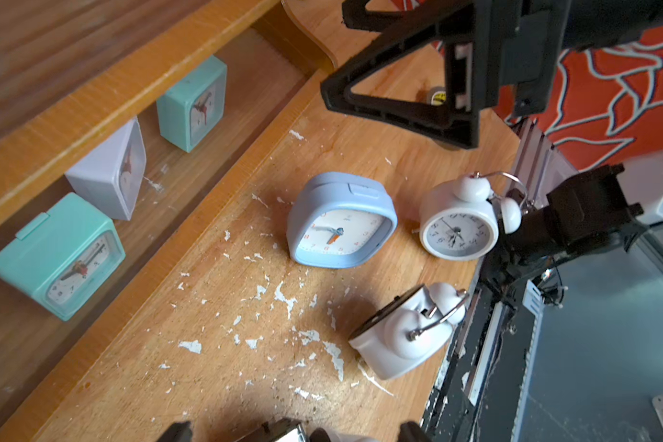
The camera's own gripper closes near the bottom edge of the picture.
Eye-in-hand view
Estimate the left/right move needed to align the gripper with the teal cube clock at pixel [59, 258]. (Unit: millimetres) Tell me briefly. 132 mm to the left, more or less.
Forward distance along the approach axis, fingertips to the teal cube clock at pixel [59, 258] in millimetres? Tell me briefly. About 102 mm, forward only.
